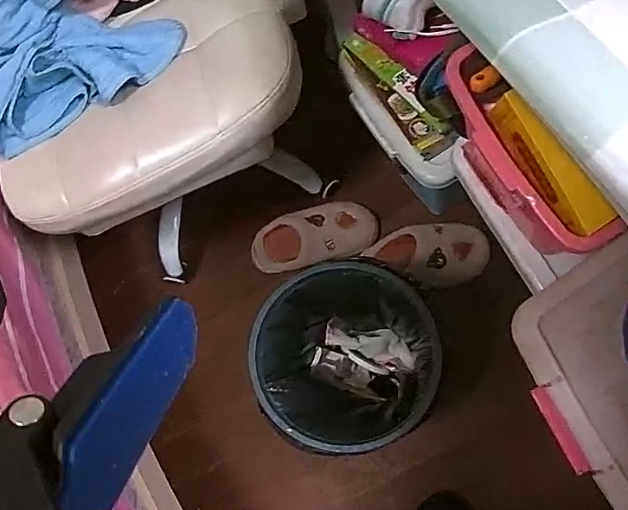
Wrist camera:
Need depth of point <186, 80> from the camera.
[1] 69.7 centimeters
[2] 48.8 centimeters
[3] 34.2 centimeters
[1]
What's the depth to point <273, 302>?
[1] 76.8 centimeters
[2] 166.8 centimeters
[1]
Which sits closer to the camera, point <224, 28> or point <488, 247>, in this frame?
[1] point <488, 247>
[2] point <224, 28>
[2]
What distance separates point <186, 80> from point <488, 247>?
[1] 323.3 centimeters
[2] 63.3 centimeters
[3] 109.1 centimeters
[4] 187.8 centimeters
[2]
What's the depth of point <163, 76> in this frame?
[1] 39.6 centimeters
[2] 228.6 centimeters
[3] 127.4 centimeters
[4] 71.0 centimeters
[4]
depth of point <1, 76>
[1] 139.1 centimeters
[2] 70.4 centimeters
[2]
Based on this photo, what's the distance between point <347, 309> and point <224, 28>?
[1] 46.9 centimeters
[2] 78.9 centimeters
[3] 132.8 centimeters
[4] 27.9 centimeters
[1]
At what distance from the camera does point <347, 309> appear?
[1] 41.4 centimeters
[2] 59.4 centimeters
[3] 122.5 centimeters
[4] 85.3 centimeters
[4]
